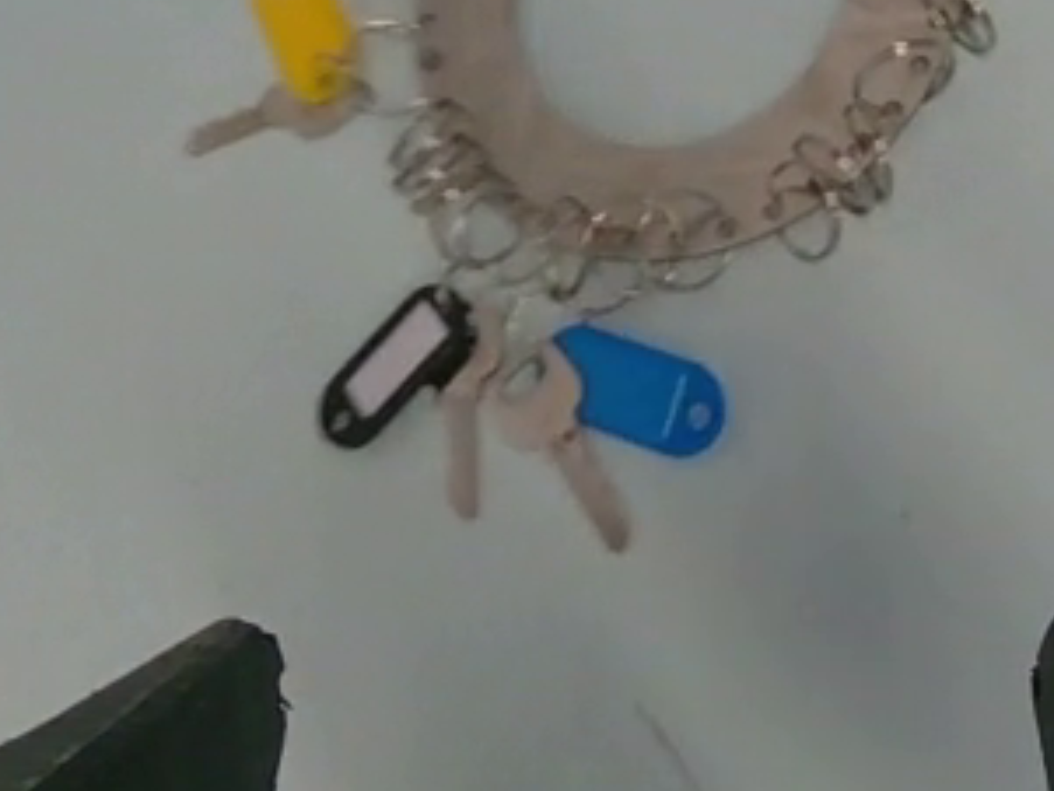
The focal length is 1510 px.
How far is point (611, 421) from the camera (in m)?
0.343
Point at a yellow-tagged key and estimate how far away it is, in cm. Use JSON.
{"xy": [295, 1], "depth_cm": 39.2}
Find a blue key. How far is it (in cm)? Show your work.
Position in the image: (646, 390)
Edge pixels: (579, 373), (721, 423)
Apparent size = sqrt((721 - 579)^2 + (423 - 373)^2) = 151 px
Actual size: about 3.6 cm
Depth = focal length * actual size / apparent size = 1510 * 3.6 / 151 = 36.0 cm
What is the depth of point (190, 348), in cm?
39.1
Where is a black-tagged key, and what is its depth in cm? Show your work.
Position in the image: (418, 351)
Edge pixels: (328, 440), (466, 301)
Apparent size = sqrt((466 - 328)^2 + (440 - 301)^2) = 196 px
Actual size: about 4.9 cm
Depth = focal length * actual size / apparent size = 1510 * 4.9 / 196 = 37.8 cm
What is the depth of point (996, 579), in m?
0.311
